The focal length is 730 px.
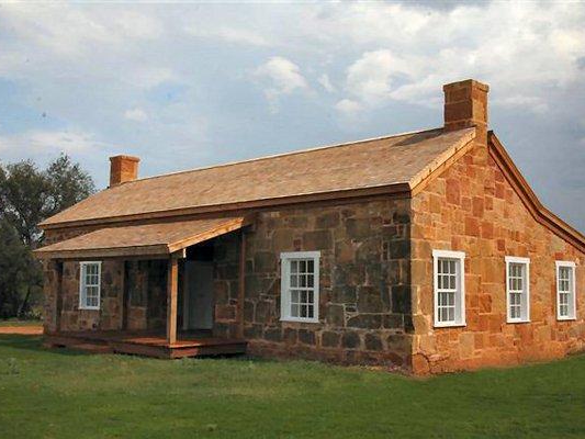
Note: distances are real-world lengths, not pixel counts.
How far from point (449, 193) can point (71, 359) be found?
339 inches

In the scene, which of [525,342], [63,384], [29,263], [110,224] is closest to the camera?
[63,384]

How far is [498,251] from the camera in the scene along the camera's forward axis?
1638 centimetres

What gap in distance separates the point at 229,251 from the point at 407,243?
5.06 metres

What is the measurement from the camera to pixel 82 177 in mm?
40966

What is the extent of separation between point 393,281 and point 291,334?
2872mm

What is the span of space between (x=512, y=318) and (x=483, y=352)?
170 cm

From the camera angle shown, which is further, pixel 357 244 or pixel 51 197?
pixel 51 197

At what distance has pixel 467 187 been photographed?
1545cm

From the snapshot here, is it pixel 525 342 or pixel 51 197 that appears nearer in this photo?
pixel 525 342

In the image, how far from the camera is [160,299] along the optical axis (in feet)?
65.5

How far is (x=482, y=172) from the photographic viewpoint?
16.0 metres

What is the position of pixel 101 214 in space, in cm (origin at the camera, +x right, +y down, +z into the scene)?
(-570, -15, 2186)

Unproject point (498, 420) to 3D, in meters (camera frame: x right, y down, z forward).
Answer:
(2.60, 2.54, 9.16)

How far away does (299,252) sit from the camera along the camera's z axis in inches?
606

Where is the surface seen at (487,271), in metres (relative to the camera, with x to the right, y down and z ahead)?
(4.26, 1.14, 15.88)

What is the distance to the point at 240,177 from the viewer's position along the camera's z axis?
19.6 meters

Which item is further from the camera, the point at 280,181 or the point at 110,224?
the point at 110,224

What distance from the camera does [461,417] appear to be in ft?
30.7

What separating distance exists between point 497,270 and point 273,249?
5.01m

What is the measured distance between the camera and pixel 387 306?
1381 centimetres

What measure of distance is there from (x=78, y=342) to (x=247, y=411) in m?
10.2

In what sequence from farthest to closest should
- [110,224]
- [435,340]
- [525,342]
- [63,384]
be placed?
[110,224], [525,342], [435,340], [63,384]
